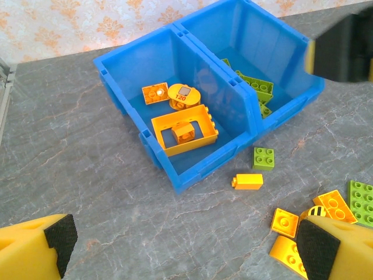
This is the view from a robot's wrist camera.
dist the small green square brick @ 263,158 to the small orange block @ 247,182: 6cm
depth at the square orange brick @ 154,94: 44cm
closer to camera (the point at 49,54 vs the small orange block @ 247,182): the small orange block @ 247,182
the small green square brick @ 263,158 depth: 37cm
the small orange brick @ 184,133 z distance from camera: 38cm
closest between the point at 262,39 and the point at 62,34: the point at 262,39
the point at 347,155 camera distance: 39cm
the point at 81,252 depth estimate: 34cm
